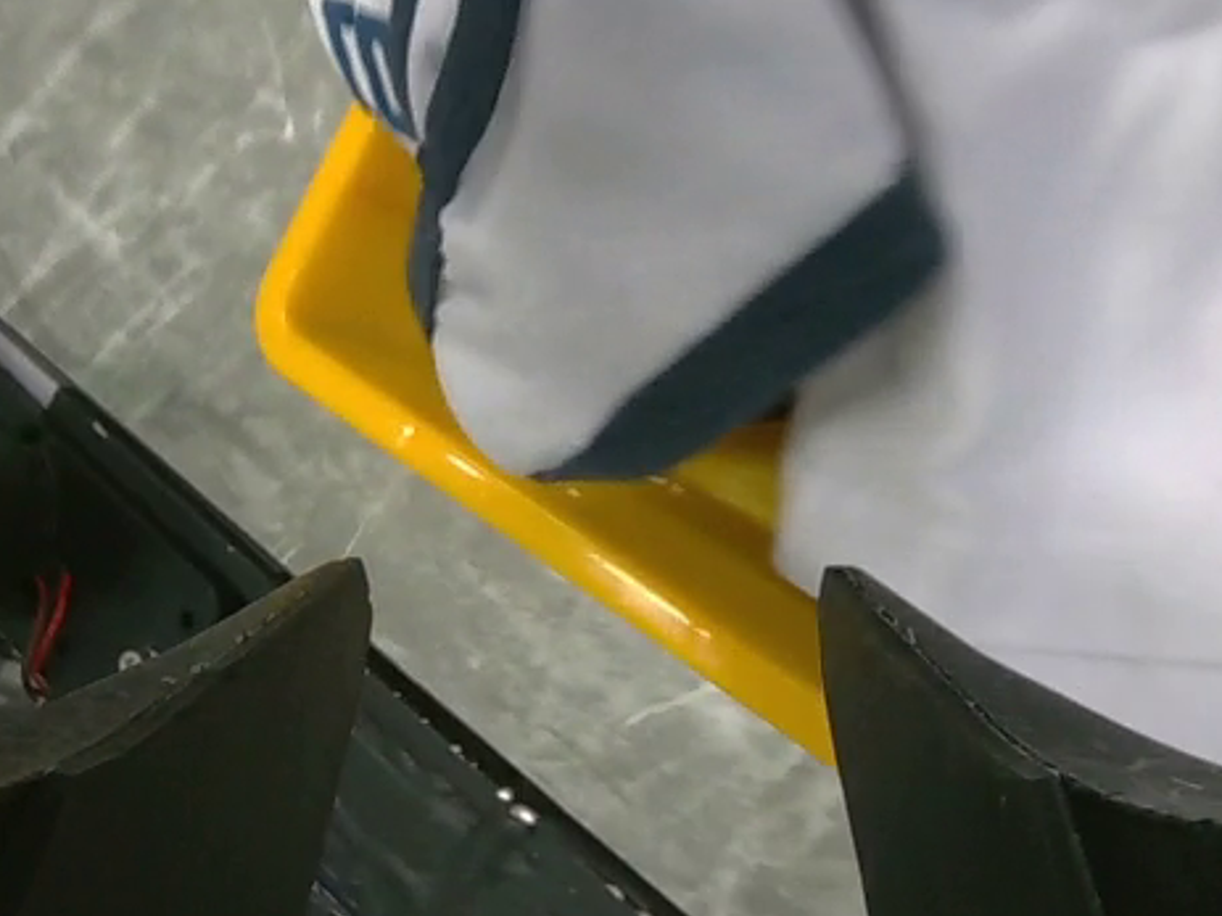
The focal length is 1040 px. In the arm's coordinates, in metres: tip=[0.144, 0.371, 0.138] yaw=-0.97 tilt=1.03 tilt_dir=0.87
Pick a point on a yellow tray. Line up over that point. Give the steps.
Yellow tray: pixel (671, 550)
Going straight down, the gripper lands at: (768, 582)
Gap right in the picture ≈ -0.020 m
Gap up in the picture ≈ 0.006 m
Picture right, in the arm's axes = (cos(yaw), sin(yaw)) = (cos(-0.97), sin(-0.97)) = (0.565, -0.825)
Picture up, in the arm's axes = (-sin(yaw), cos(yaw)) = (0.825, 0.565)
Move = gap right × picture right + gap up × picture up = -0.020 × (0.565, -0.825) + 0.006 × (0.825, 0.565) = (-0.006, 0.020) m
New position = tip + move = (0.144, 0.371) + (-0.006, 0.020) = (0.138, 0.391) m
Length of the move = √((-0.006)² + 0.020²) = 0.021 m
Lined up already (within 0.02 m)? 0.021 ≥ 0.02, so no
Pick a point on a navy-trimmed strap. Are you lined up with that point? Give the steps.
Navy-trimmed strap: pixel (843, 291)
Going straight down, the gripper lands at: (768, 582)
Gap right in the picture ≈ 0.030 m
Gap up in the picture ≈ 0.049 m
Picture right, in the arm's axes = (cos(yaw), sin(yaw)) = (cos(-0.97), sin(-0.97)) = (0.565, -0.825)
Picture up, in the arm's axes = (-sin(yaw), cos(yaw)) = (0.825, 0.565)
Move = gap right × picture right + gap up × picture up = 0.030 × (0.565, -0.825) + 0.049 × (0.825, 0.565) = (0.057, 0.003) m
New position = tip + move = (0.144, 0.371) + (0.057, 0.003) = (0.201, 0.374) m
Length of the move = √(0.057² + 0.003²) = 0.057 m
Lined up (within 0.02 m)? 0.057 ≥ 0.02, so no
